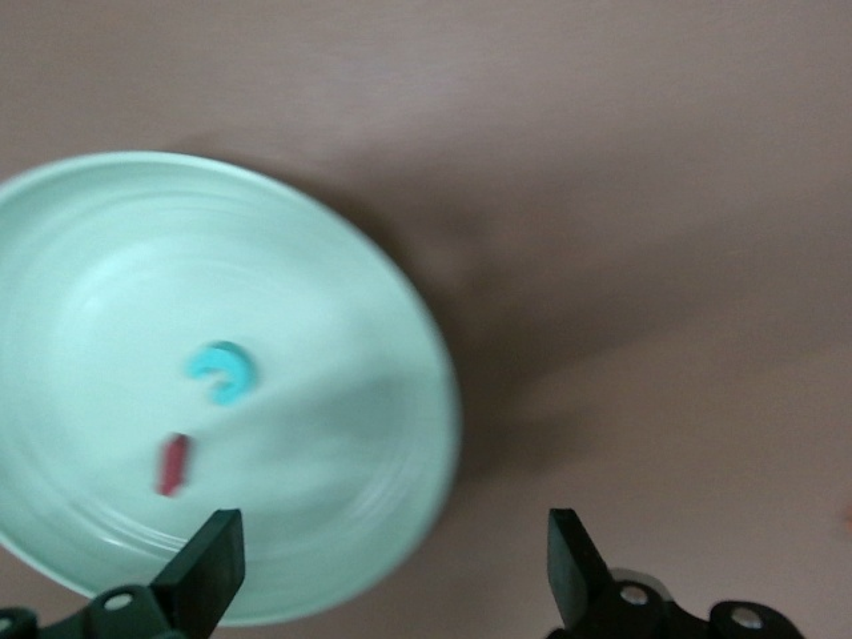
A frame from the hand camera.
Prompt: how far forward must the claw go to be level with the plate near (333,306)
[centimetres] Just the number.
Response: 3.9

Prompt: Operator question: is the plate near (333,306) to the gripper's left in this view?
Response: yep

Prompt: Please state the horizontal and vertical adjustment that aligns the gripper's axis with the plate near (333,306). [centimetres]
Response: 2.7 to the left, 6.6 up

